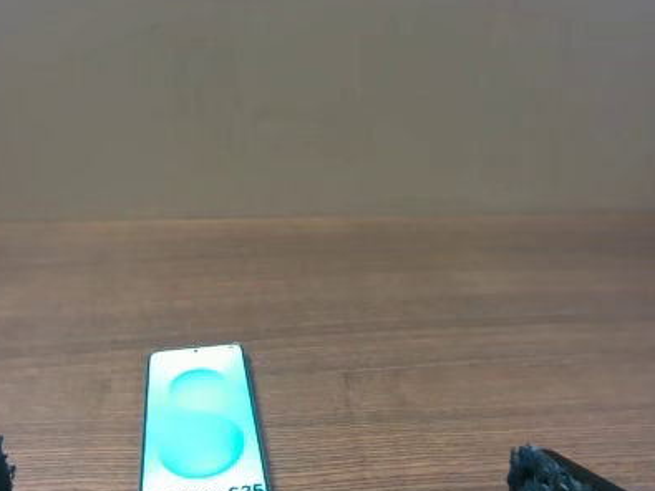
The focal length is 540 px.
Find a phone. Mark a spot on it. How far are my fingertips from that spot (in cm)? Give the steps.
Where the fingertips would meet: at (265, 472), depth: about 9.5 cm
Phone: at (206, 486), depth: about 28.8 cm
Ahead = object depth - fingertip depth = 28.8 - 9.5 = 19.3 cm
Right of the fingertips: about -3.4 cm
Down from the fingertips: about 7.6 cm
Total distance = sqrt(ahead^2 + right^2 + down^2) = sqrt(19.3^2 + (-3.4)^2 + 7.6^2) = 21.0 cm
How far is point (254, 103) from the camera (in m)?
0.564
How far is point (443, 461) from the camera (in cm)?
31.5
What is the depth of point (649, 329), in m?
0.437
